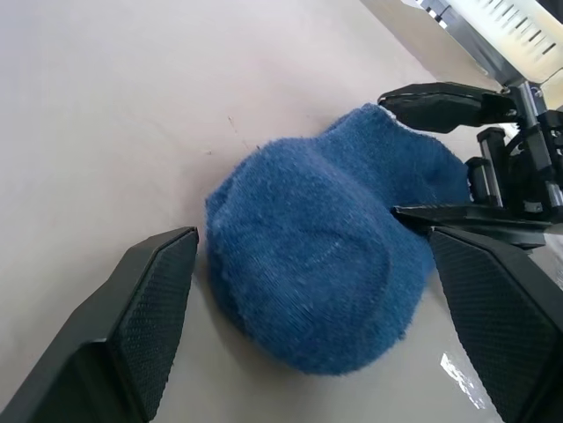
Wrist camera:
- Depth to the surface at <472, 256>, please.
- Maybe 0.080 metres.
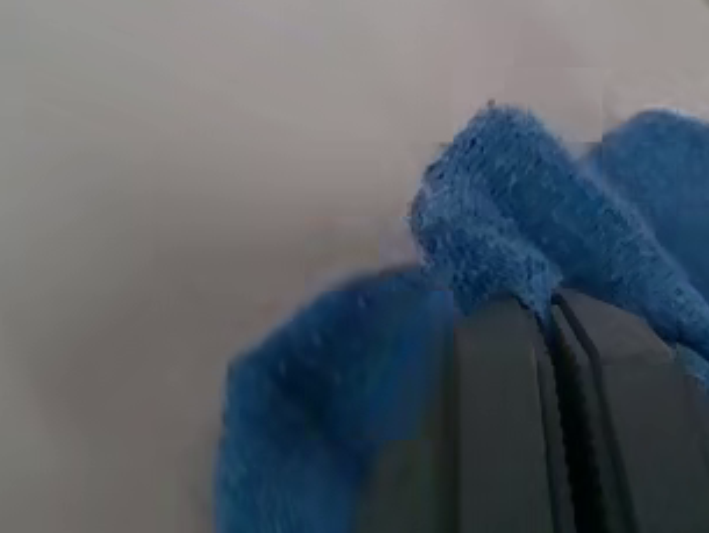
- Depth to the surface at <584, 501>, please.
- Maybe 0.066 metres.
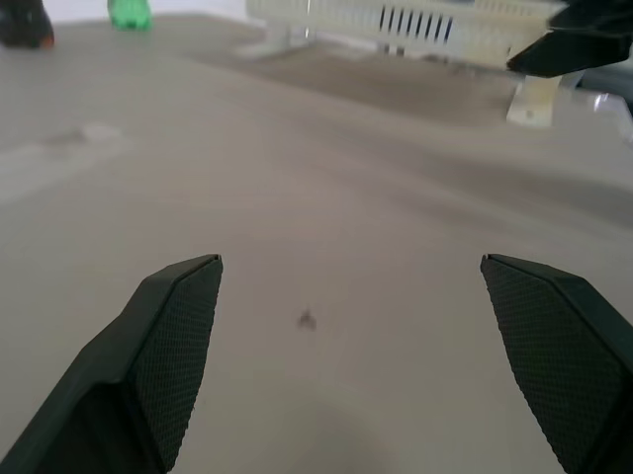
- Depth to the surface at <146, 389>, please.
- Maybe 0.061 metres.
